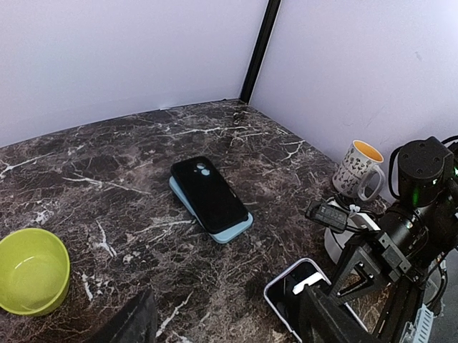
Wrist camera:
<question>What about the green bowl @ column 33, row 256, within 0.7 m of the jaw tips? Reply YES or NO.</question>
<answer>YES</answer>
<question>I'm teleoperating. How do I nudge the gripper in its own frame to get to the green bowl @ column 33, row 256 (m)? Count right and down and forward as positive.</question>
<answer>(-0.248, 0.110, 0.111)</answer>
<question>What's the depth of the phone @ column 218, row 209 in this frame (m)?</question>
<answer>0.384</answer>
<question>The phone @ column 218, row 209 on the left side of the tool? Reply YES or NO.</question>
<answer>YES</answer>
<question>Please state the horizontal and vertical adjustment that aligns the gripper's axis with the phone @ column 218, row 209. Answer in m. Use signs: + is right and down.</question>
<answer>(-0.011, 0.121)</answer>
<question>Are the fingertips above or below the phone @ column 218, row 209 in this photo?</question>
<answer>below</answer>
